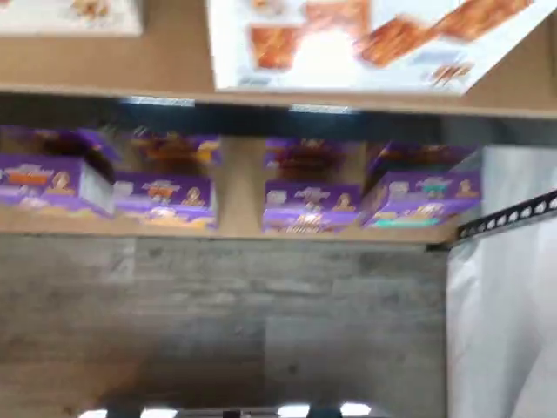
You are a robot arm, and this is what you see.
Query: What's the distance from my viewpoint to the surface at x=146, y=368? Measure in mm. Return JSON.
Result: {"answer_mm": 960}
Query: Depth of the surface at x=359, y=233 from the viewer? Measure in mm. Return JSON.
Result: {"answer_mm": 960}
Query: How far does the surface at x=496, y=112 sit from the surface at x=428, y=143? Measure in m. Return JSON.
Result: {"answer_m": 0.062}
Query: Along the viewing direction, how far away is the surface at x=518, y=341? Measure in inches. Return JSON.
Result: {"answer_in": 34.2}
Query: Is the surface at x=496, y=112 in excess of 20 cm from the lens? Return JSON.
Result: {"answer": true}
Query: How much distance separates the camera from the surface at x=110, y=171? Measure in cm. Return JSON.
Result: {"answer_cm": 94.1}
